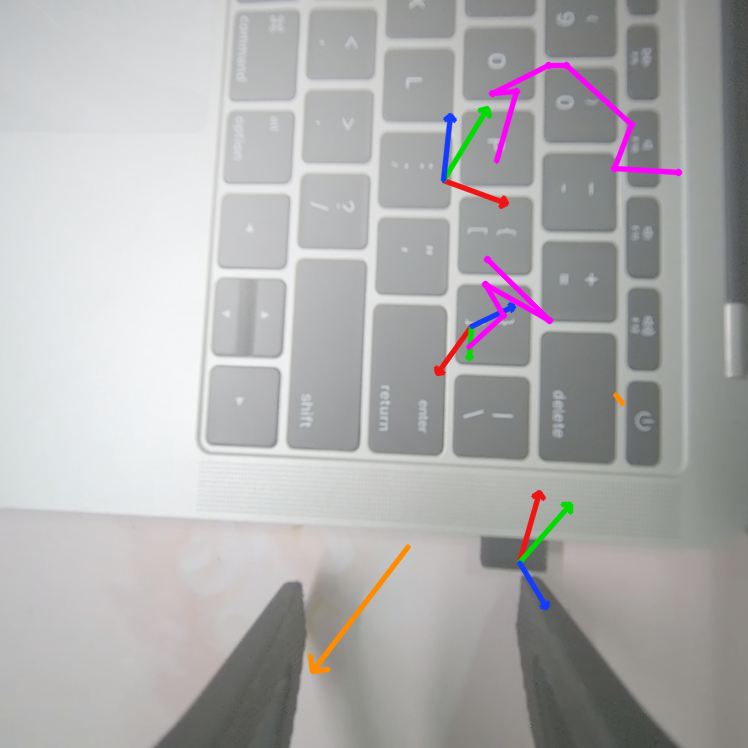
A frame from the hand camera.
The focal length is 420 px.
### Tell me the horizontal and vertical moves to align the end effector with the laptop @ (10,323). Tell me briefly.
Move the gripper 9.6cm to the left and 5.1cm up.

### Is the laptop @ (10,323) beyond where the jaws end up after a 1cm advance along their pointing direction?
Yes

